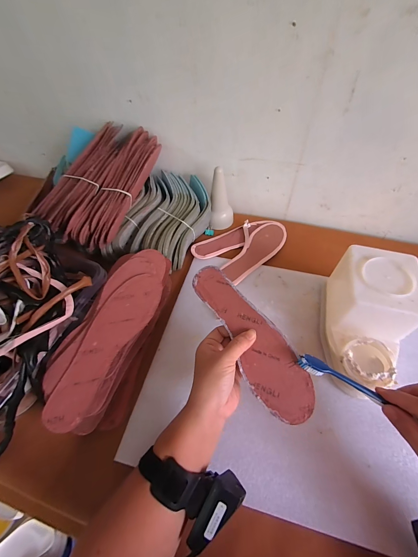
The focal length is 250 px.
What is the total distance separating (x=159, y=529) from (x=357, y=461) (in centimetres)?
25.0

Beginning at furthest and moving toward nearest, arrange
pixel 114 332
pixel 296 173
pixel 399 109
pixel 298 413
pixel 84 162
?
1. pixel 296 173
2. pixel 84 162
3. pixel 399 109
4. pixel 114 332
5. pixel 298 413

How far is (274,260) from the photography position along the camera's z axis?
20.87 inches

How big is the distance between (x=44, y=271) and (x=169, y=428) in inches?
10.52

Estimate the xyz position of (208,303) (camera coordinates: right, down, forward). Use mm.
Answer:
(-1, 36, 352)

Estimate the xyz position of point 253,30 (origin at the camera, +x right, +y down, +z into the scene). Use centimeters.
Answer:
(6.7, -37.6, 38.1)

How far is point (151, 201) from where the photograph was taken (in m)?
0.547

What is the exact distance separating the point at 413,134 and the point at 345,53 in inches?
6.94

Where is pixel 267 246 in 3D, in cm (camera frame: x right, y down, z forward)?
(12.7, -7.0, 54.7)

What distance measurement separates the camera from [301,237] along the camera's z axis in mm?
577

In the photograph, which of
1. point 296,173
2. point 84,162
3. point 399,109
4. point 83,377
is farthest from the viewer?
point 296,173

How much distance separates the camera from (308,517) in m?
0.284

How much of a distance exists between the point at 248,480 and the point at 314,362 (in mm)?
167

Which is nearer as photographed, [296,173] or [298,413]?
[298,413]

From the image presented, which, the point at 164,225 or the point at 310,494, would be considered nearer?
the point at 310,494

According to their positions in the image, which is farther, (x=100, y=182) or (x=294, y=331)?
(x=100, y=182)

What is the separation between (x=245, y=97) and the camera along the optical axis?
45.0 centimetres

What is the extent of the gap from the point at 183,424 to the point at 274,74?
531mm

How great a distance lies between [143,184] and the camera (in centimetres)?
56.1

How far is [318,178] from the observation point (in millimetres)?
527

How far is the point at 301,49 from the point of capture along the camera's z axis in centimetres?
37.9

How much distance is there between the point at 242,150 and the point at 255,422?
1.618 ft

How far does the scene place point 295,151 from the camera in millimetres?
497
